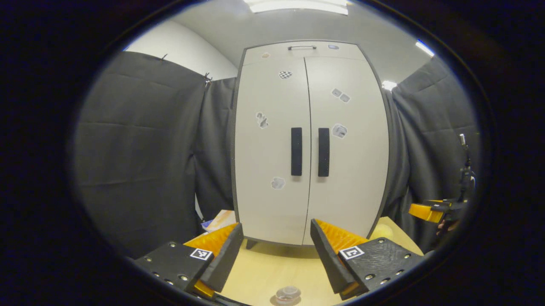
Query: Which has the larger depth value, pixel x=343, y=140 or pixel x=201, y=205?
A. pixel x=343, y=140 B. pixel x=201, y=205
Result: B.
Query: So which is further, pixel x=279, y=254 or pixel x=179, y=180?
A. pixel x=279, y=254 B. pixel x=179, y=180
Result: B.
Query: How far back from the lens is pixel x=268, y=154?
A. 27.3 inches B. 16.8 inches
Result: B.
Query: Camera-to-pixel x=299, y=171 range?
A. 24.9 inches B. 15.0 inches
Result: B.
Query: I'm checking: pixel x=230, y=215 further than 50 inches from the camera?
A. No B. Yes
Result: A.
